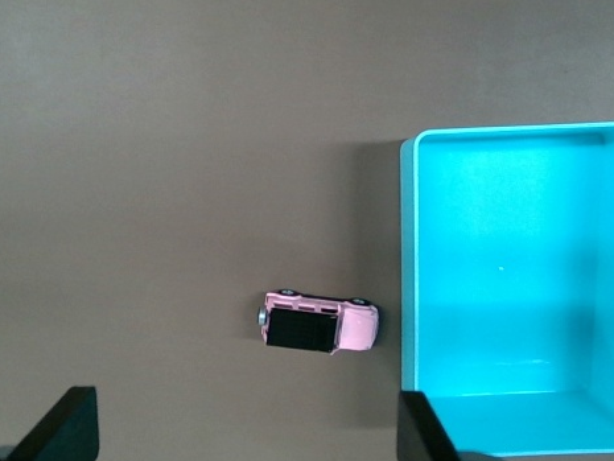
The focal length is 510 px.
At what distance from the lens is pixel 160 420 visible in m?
0.597

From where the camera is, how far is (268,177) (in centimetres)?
54.9

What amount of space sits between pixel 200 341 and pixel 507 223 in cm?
36.7

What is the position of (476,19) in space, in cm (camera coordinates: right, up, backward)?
(17.5, 21.9, -52.7)

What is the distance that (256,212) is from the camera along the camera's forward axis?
1.825 feet

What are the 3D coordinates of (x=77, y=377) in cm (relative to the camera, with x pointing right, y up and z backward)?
(-26.6, -16.9, -58.3)

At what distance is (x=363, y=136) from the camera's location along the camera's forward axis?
545mm

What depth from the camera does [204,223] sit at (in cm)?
55.6

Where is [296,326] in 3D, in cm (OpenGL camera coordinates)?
(-1.1, -10.0, -53.4)

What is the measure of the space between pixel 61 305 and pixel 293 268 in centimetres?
26.5

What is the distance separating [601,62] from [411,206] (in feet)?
0.873

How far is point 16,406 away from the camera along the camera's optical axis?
1.922ft

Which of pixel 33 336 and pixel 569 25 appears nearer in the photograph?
pixel 569 25

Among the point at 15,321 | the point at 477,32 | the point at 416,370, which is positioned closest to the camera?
the point at 416,370

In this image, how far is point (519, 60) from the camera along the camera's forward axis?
1.760ft

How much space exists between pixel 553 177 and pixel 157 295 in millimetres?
453

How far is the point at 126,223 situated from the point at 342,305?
0.251 m

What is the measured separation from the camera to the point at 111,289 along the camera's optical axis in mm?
565

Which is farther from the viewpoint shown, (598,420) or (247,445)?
(247,445)

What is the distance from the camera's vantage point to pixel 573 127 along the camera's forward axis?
44.3 cm

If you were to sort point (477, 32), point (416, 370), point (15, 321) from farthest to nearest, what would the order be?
point (15, 321) → point (477, 32) → point (416, 370)

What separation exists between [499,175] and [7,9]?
21.53 inches

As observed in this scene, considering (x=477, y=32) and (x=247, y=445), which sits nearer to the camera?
(x=477, y=32)
